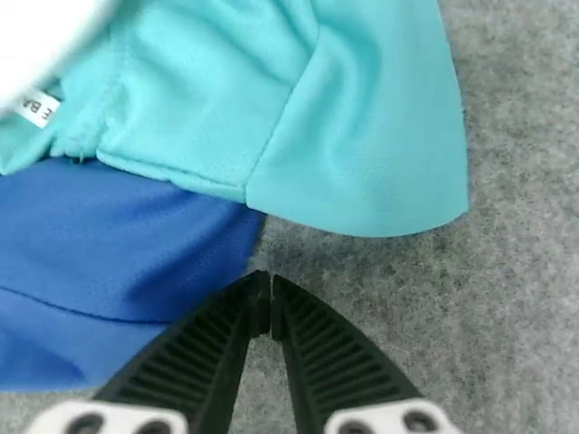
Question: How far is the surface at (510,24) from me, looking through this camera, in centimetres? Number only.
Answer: 14.9

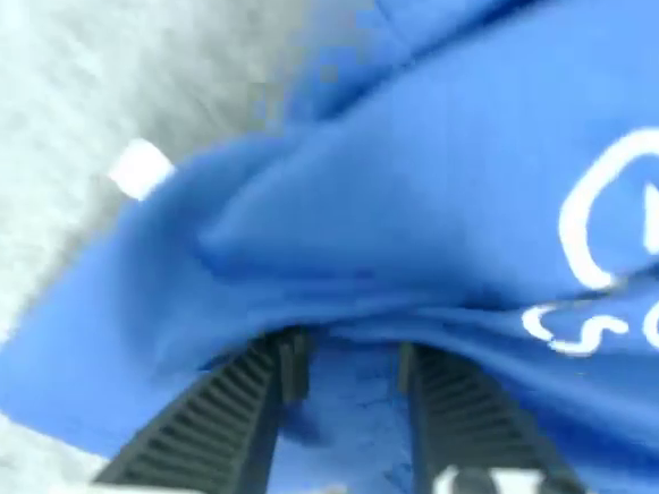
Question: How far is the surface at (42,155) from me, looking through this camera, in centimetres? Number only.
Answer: 16.4

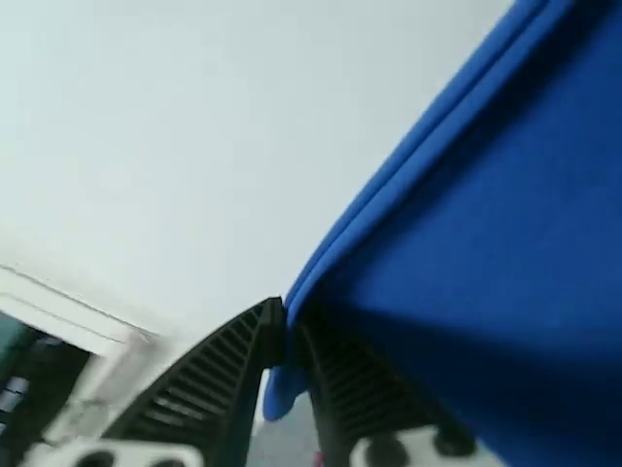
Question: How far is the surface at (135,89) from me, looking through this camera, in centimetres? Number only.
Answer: 35.5

